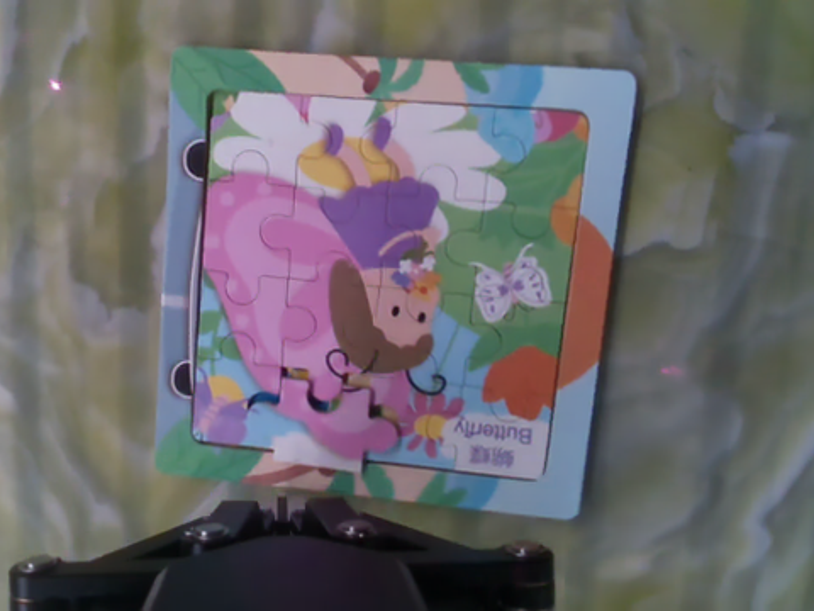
Measured across, the puzzle near column 399, row 262 comes to 146 millimetres.
From the viewpoint of this photo, the puzzle near column 399, row 262 is 256 millimetres away.
